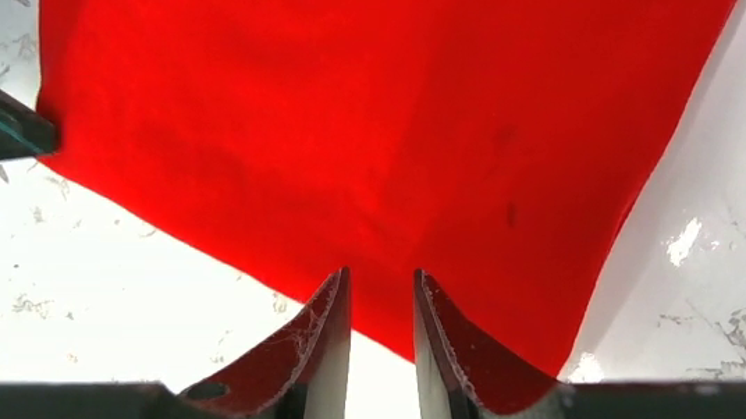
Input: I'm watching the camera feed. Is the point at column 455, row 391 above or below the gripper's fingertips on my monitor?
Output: below
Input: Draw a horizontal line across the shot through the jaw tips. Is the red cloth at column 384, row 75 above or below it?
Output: above
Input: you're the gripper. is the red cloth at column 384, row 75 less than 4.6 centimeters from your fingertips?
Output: no
